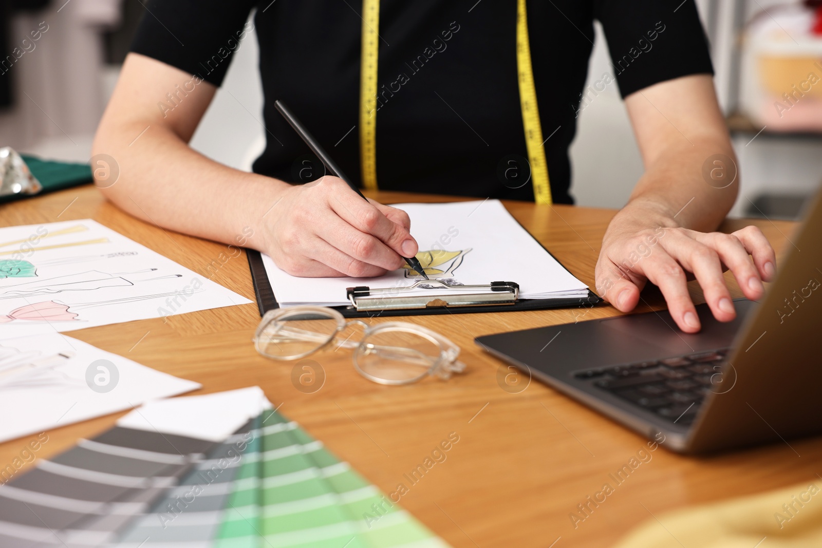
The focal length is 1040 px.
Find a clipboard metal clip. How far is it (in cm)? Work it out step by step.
Position in the image: (432, 301)
Opposite edges: (347, 299), (518, 293)
Apparent size = sqrt((518 - 347)^2 + (299 - 293)^2) = 171 px
Physical size ≈ 11.3 cm
Distance from the camera = focal length * physical size / apparent size = 1040 * 11.3 / 171 = 68.7 cm
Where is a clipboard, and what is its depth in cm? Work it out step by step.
Position in the image: (421, 303)
Opposite edges: (256, 291), (601, 303)
Apparent size = sqrt((601 - 256)^2 + (303 - 291)^2) = 345 px
Physical size ≈ 22.8 cm
Distance from the camera = focal length * physical size / apparent size = 1040 * 22.8 / 345 = 68.7 cm
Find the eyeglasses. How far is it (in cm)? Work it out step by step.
Position in the image: (371, 351)
Opposite edges: (259, 326), (464, 364)
Apparent size = sqrt((464 - 259)^2 + (364 - 326)^2) = 208 px
Physical size ≈ 12.2 cm
Distance from the camera = focal length * physical size / apparent size = 1040 * 12.2 / 208 = 61.0 cm
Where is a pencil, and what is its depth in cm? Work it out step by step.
Position in the image: (331, 165)
Opposite edges: (275, 101), (427, 279)
Apparent size = sqrt((427 - 275)^2 + (279 - 101)^2) = 234 px
Physical size ≈ 17.6 cm
Distance from the camera = focal length * physical size / apparent size = 1040 * 17.6 / 234 = 78.2 cm
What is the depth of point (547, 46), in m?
1.065
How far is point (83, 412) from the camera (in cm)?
54.5
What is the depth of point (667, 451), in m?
0.522
